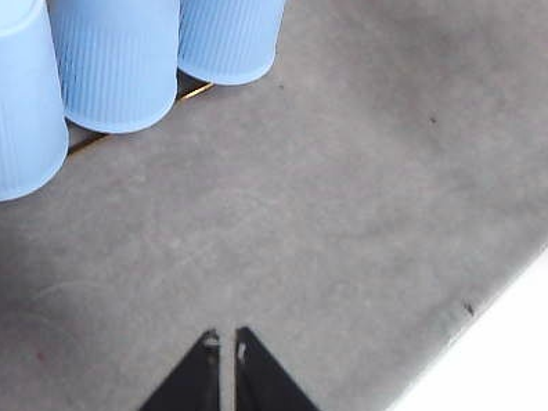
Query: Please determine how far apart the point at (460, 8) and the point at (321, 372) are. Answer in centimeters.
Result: It's about 38.7 centimeters.
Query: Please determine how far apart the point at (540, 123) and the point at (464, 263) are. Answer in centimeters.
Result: It's about 17.6 centimeters.
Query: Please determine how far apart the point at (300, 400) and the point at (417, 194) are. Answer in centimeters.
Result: It's about 40.0 centimeters.
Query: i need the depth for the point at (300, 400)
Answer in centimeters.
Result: Approximately 9.4 centimeters.
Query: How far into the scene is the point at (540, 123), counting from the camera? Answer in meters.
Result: I'd say 0.560 meters.
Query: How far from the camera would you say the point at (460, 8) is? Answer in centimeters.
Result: About 60.3 centimeters from the camera.
